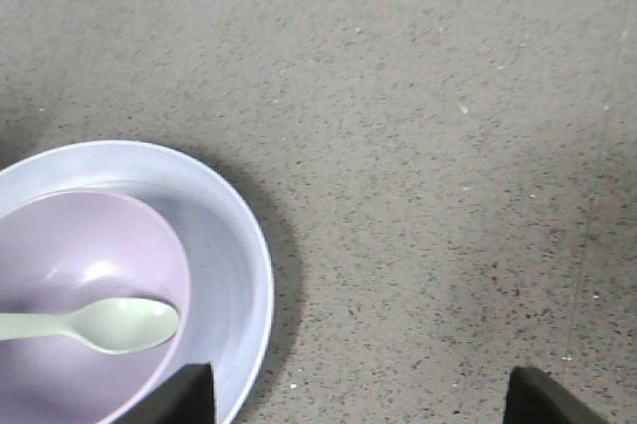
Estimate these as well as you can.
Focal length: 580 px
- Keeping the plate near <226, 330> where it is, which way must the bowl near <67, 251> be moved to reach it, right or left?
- right
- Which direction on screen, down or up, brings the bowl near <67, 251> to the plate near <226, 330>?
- down
